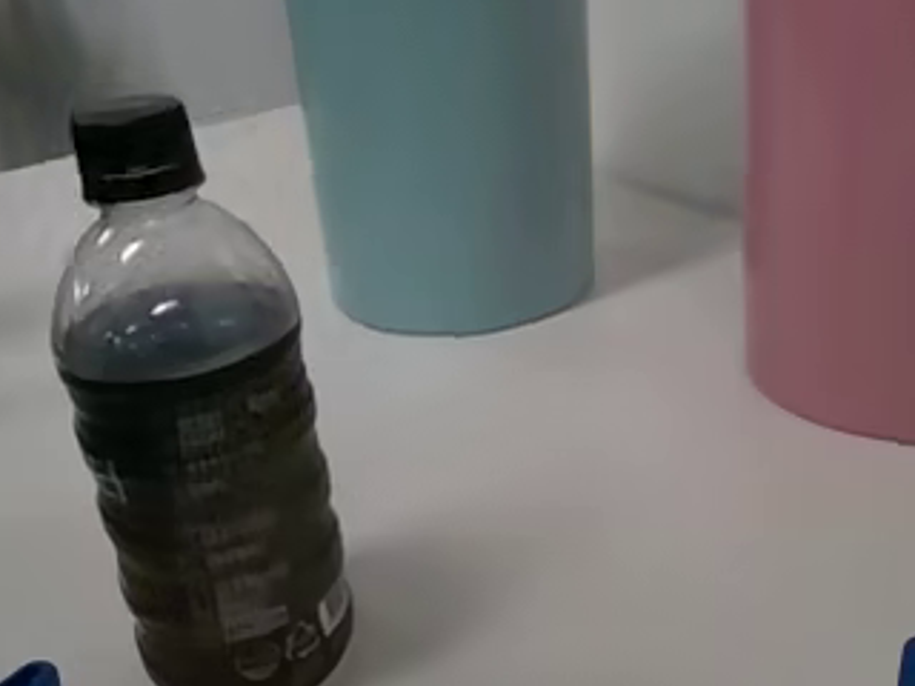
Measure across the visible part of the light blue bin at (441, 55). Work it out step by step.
Physical size ≈ 14.2 cm
Edges: (305, 106), (588, 88)
Size in pixels = √((588 - 305)² + (106 - 88)²) = 284 px
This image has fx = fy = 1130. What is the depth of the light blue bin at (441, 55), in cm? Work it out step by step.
Depth = focal length · physical size / size in pixels = 1130 · 14.2 / 284 = 56.5 cm
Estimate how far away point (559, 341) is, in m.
0.57
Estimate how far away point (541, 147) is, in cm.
55.6
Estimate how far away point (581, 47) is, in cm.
56.8
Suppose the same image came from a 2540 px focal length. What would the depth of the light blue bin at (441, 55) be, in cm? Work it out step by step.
Depth = focal length · physical size / size in pixels = 2540 · 14.2 / 284 = 127.0 cm
